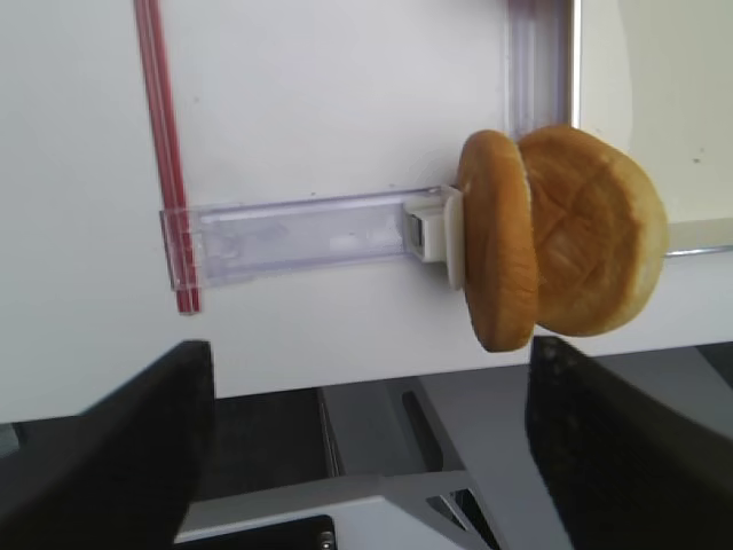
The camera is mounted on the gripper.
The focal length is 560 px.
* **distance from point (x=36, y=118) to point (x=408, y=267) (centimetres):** 18.4
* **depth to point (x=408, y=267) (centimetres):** 28.5
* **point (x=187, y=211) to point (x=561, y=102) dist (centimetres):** 18.6
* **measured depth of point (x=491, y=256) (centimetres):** 19.6
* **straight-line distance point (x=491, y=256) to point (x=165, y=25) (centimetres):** 17.4
